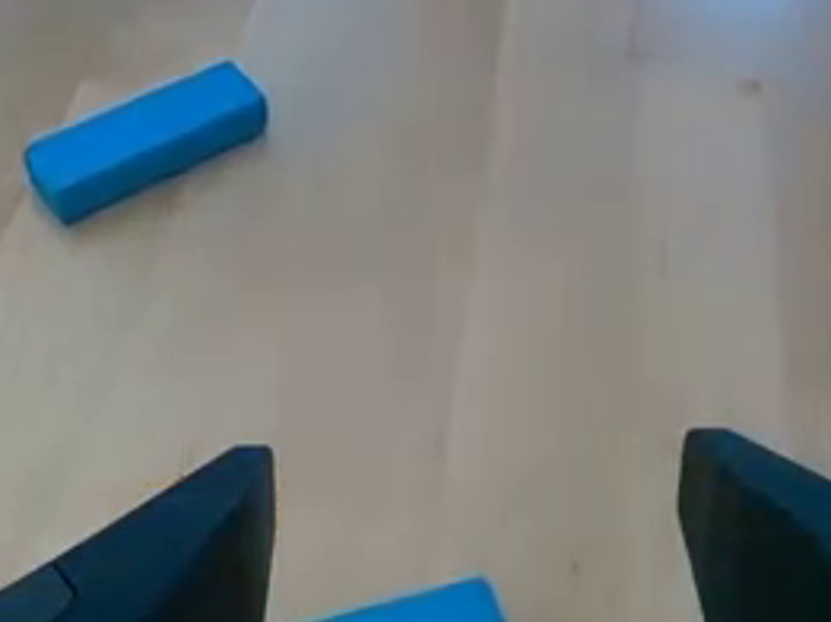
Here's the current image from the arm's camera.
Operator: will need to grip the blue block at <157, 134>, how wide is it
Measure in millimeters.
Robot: 26 mm
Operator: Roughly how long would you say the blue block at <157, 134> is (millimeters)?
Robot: 77 mm
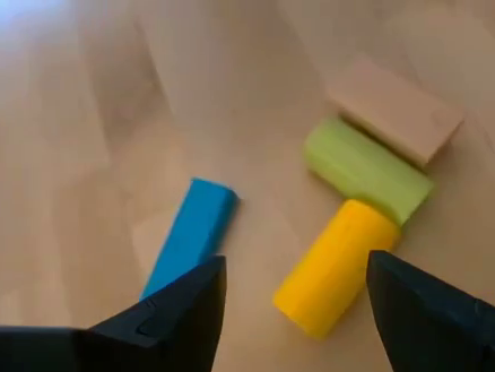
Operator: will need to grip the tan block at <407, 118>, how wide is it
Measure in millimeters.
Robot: 31 mm
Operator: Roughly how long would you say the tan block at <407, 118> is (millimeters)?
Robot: 61 mm
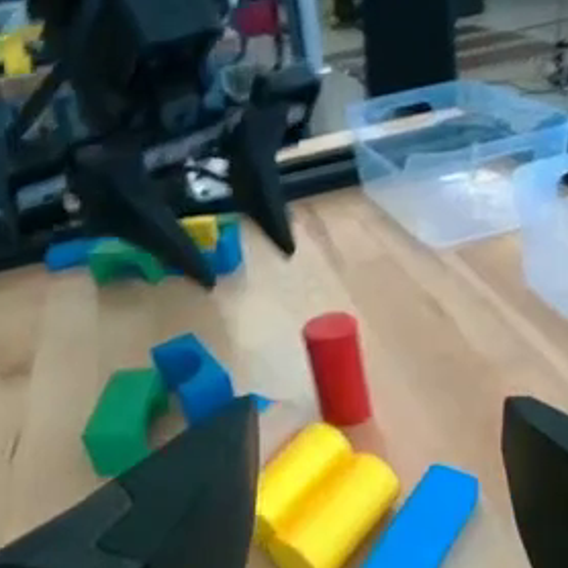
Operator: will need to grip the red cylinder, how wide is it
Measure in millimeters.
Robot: 26 mm
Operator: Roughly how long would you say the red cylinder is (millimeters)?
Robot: 64 mm
